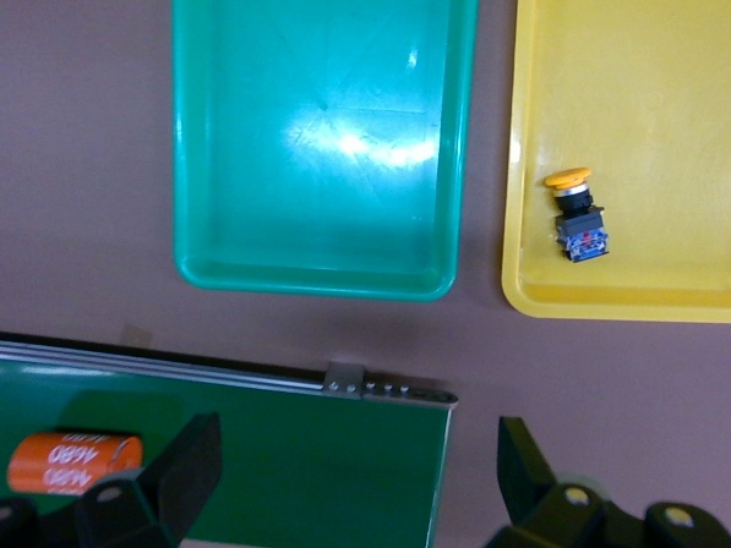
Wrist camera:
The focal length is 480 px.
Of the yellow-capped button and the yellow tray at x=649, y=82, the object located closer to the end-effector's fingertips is the yellow-capped button.
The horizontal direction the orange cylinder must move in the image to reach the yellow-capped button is right.
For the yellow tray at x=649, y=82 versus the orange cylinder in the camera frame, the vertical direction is up.
